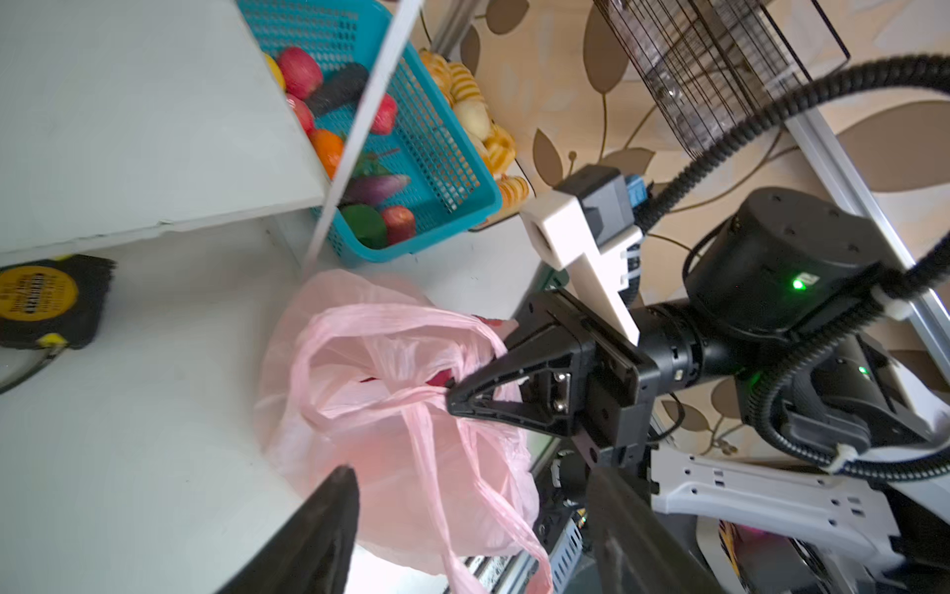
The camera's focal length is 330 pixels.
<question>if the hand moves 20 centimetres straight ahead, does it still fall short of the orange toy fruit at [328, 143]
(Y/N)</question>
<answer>Y</answer>
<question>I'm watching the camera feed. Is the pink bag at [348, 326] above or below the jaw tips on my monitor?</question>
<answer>Above</answer>
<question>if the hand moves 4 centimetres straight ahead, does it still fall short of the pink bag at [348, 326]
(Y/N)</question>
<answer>Y</answer>
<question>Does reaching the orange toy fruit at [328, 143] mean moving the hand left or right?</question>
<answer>Left</answer>
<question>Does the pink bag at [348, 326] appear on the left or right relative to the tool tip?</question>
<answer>Left</answer>
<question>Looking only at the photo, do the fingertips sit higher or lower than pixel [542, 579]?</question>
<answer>Higher</answer>
